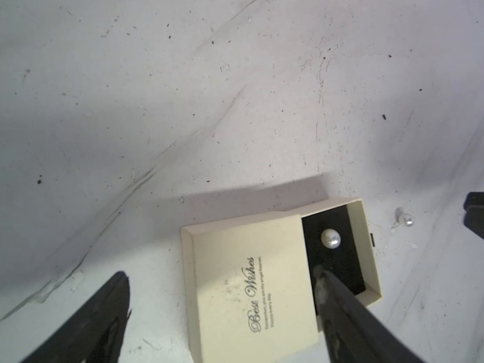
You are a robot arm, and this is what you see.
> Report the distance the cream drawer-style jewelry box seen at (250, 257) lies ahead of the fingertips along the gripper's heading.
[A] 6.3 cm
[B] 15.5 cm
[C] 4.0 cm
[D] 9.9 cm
[C]
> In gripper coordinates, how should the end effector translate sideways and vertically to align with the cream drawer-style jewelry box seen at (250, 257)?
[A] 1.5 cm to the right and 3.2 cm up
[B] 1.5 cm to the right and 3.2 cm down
[B]
